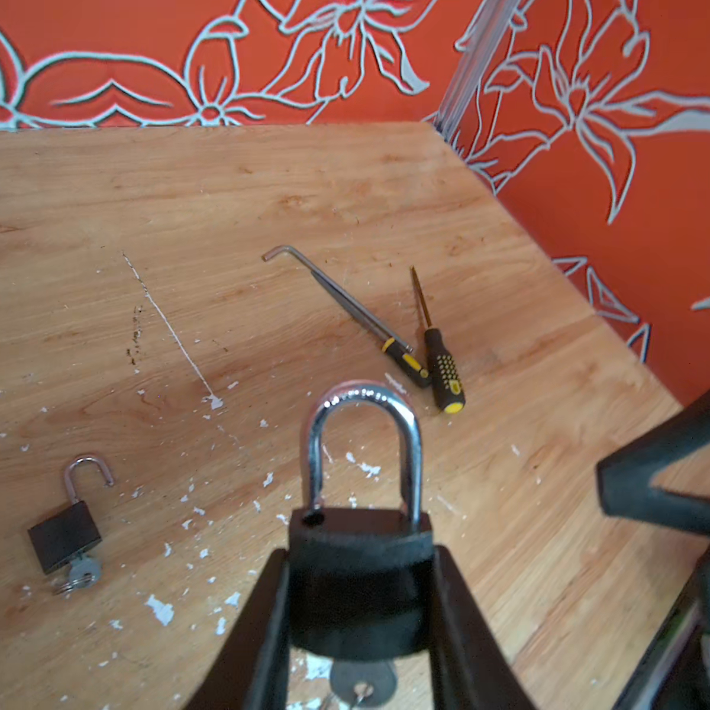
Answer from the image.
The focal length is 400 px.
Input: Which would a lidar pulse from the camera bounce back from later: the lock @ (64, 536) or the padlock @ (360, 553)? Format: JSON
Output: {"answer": "the lock"}
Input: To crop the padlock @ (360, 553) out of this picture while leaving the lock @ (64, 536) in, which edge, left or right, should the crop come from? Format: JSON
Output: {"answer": "right"}
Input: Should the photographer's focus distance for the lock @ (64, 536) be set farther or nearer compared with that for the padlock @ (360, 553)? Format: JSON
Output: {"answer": "farther"}
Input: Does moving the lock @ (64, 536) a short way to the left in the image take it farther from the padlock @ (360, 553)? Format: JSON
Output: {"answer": "yes"}
